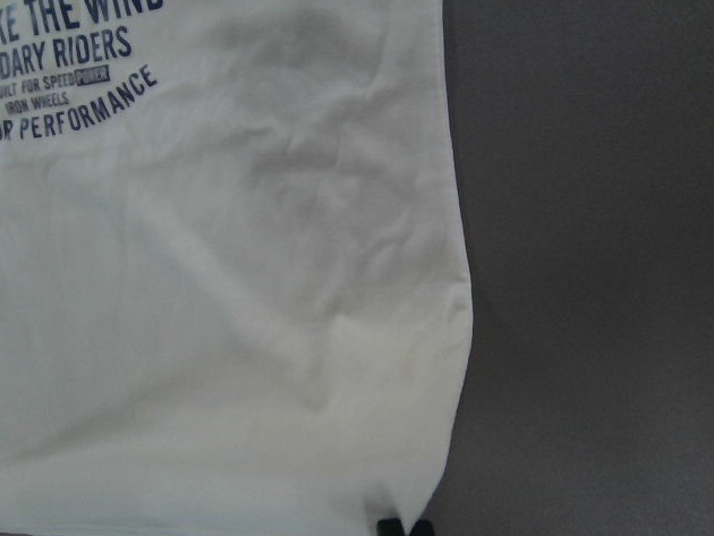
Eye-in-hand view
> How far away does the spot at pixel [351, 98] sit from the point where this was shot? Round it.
roughly 8 in
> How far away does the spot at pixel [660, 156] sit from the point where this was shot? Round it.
roughly 7 in
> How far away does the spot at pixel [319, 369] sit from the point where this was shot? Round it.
roughly 9 in
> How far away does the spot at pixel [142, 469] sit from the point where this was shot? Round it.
roughly 10 in
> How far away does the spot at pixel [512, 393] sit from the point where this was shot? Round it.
roughly 8 in
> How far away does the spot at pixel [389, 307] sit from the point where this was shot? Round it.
roughly 9 in
